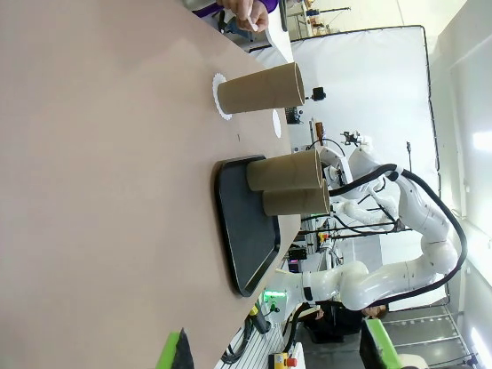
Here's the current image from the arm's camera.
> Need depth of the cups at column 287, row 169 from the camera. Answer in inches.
26.2 inches
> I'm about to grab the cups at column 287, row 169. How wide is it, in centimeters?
7.2 centimeters
